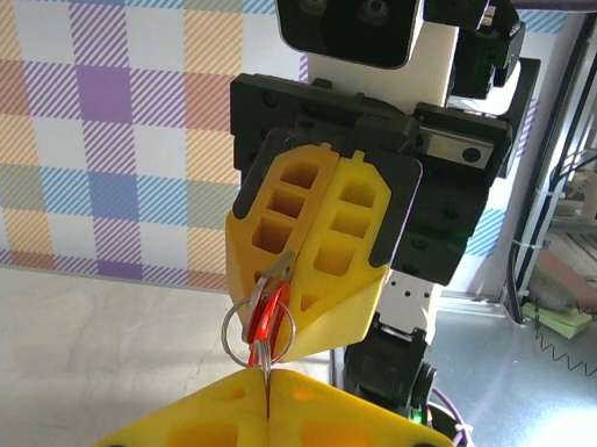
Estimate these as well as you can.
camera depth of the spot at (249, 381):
3 inches
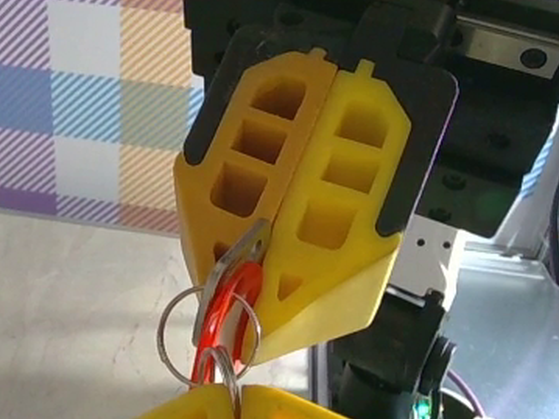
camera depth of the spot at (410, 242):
18 inches
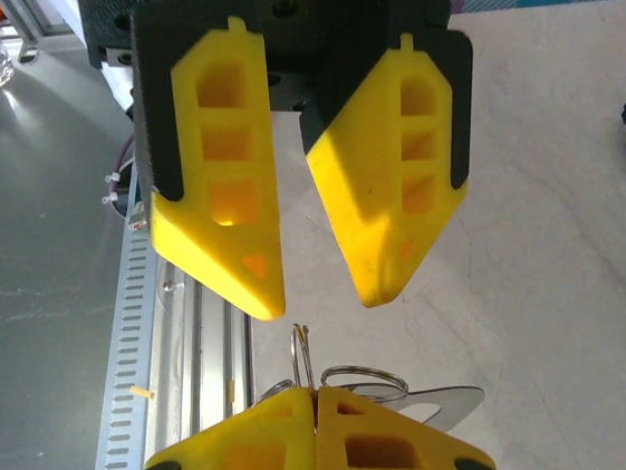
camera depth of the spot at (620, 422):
15 inches
